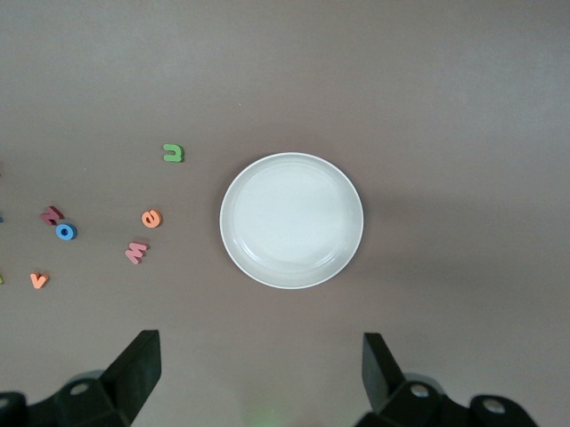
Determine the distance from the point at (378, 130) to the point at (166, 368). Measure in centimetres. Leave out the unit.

51.3

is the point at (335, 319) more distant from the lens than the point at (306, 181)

Yes.

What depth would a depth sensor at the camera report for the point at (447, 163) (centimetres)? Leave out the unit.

47.4

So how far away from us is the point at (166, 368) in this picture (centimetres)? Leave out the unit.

58.3

